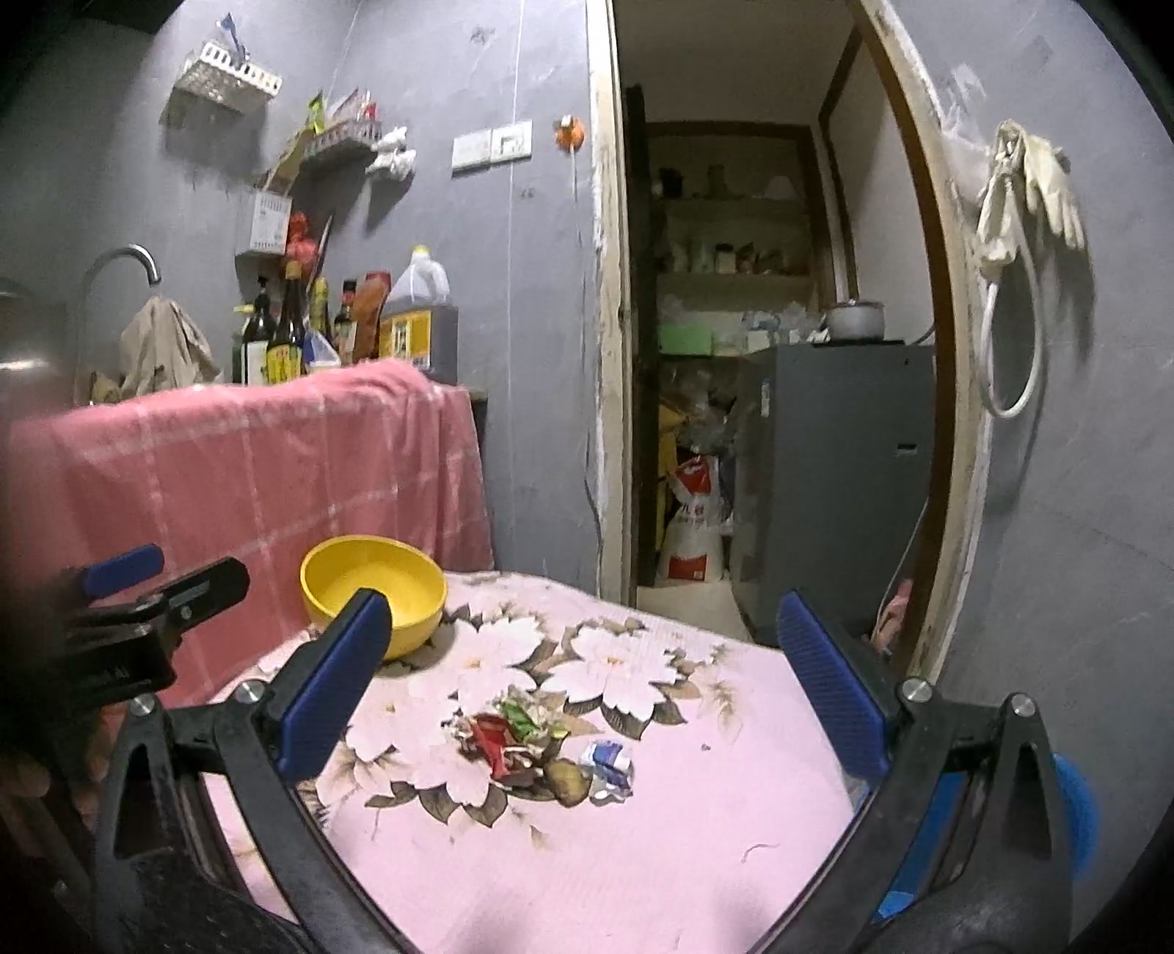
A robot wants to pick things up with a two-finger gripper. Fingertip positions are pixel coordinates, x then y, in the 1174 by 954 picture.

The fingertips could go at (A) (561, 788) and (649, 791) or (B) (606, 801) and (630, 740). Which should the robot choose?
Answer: B

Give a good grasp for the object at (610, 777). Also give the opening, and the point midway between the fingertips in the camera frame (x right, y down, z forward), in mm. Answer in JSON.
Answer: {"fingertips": [[577, 779], [632, 750]], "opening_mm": 46, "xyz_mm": [18, 196, 249]}

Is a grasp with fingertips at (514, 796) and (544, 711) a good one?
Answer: Yes

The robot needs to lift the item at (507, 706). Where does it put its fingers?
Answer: [[449, 724], [550, 784]]

